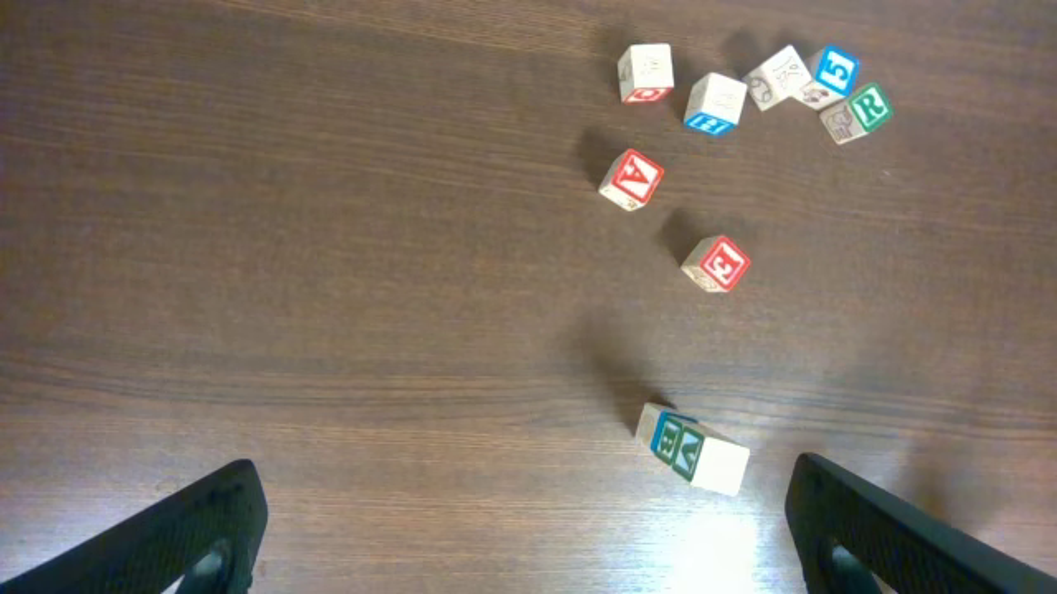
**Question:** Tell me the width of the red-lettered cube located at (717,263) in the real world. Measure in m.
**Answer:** 0.039 m

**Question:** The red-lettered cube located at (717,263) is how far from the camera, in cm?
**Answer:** 38.3 cm

